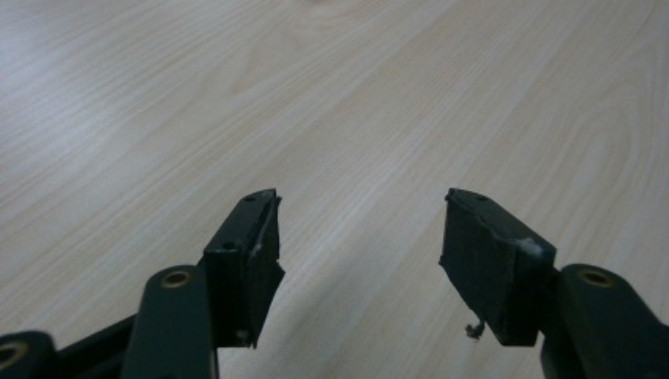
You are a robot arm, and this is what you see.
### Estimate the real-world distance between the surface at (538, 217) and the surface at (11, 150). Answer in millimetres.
264 mm

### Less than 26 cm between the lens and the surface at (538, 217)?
yep

